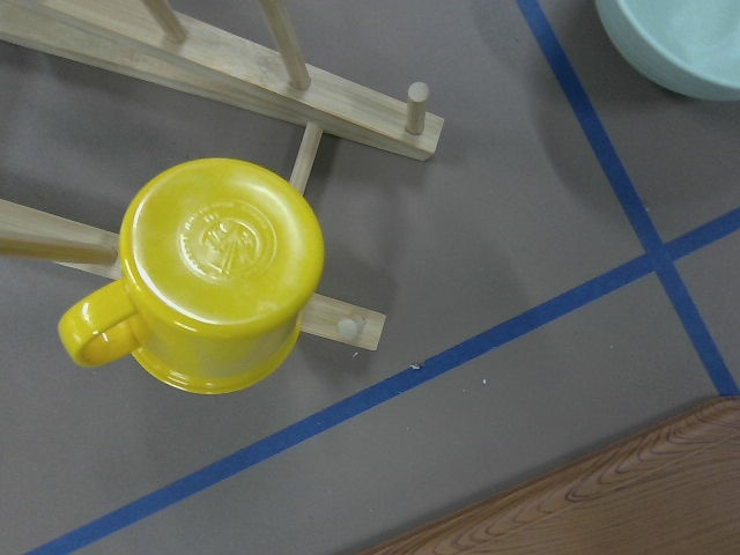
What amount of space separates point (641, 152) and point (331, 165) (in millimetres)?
160

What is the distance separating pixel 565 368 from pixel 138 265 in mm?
208

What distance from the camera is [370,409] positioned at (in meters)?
0.28

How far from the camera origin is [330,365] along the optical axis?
10.95 inches

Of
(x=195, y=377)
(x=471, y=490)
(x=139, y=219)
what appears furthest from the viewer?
(x=471, y=490)

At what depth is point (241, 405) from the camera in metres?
0.28

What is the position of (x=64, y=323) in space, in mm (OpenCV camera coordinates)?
(-103, 15, 181)

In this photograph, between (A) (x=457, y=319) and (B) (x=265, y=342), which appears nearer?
(B) (x=265, y=342)

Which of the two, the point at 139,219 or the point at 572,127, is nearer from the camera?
the point at 139,219

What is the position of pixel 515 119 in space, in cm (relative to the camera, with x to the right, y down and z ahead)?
(7.6, -8.3, 27.9)

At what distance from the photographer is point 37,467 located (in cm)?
28.2

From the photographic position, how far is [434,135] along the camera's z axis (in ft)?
0.86

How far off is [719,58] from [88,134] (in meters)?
0.33

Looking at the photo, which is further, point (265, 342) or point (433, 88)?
point (433, 88)

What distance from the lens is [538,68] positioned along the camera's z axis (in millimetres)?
280

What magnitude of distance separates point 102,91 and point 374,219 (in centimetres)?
16.2

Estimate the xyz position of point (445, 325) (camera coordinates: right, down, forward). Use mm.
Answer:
(39, 24, 277)

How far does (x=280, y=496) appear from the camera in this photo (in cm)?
27.6

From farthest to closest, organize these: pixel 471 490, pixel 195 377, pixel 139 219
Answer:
pixel 471 490, pixel 195 377, pixel 139 219

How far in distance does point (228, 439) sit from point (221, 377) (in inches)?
3.26

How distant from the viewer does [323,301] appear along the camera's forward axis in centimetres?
25.7

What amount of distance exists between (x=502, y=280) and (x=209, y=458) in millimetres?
177

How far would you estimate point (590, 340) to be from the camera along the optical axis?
274 millimetres
